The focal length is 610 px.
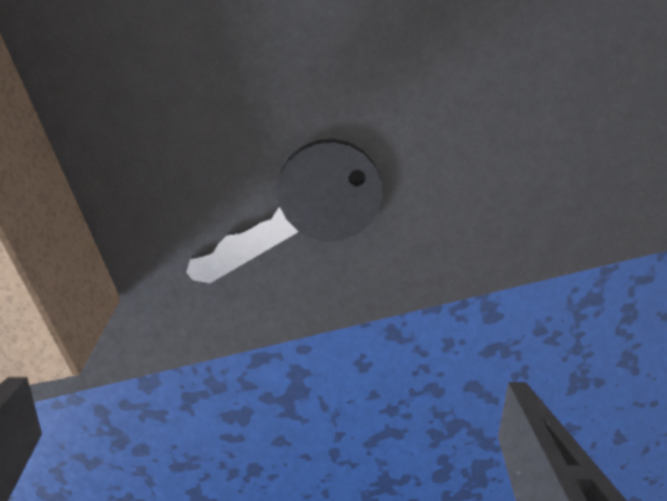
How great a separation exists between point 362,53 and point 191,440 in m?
0.120

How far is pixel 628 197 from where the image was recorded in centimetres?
14.6

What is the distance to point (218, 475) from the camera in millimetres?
186

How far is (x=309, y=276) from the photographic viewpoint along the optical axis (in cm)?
15.4

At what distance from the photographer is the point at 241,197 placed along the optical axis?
14.4 centimetres

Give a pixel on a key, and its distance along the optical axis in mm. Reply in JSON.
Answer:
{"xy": [303, 206], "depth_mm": 142}

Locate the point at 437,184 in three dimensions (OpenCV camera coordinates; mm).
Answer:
(25, -16, 144)

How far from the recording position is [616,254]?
15.3 cm

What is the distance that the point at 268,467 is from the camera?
0.186 meters

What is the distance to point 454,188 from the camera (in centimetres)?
14.4

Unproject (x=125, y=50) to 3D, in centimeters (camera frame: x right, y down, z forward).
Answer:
(-4.3, -4.2, 12.9)

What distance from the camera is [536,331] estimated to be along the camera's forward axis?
165 millimetres
